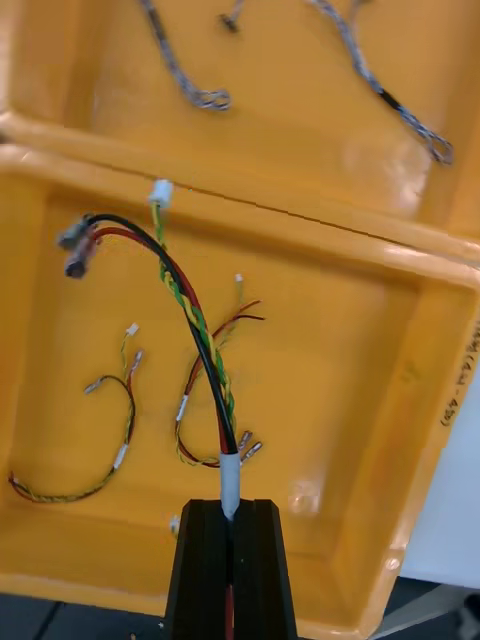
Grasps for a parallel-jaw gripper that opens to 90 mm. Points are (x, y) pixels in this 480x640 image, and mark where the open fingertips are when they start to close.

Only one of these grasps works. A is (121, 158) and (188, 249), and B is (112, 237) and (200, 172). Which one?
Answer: A

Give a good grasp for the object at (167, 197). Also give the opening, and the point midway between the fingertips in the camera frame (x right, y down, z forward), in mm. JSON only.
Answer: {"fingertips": [[139, 196], [178, 210]], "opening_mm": 24, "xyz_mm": [-43, -68, 231]}

